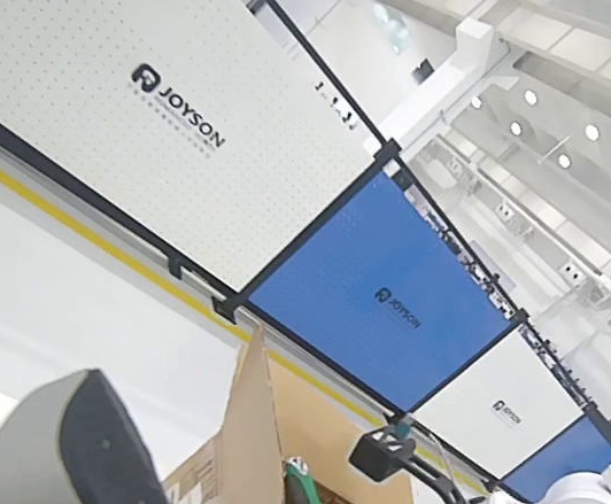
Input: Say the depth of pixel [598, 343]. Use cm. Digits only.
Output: 761
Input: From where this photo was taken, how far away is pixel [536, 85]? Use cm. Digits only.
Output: 869
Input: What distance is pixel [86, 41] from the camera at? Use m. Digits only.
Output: 2.31
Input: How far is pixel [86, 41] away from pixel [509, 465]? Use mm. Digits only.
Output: 3990
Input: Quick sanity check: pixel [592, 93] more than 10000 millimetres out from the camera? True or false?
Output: False
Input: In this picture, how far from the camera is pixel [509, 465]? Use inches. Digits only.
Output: 165
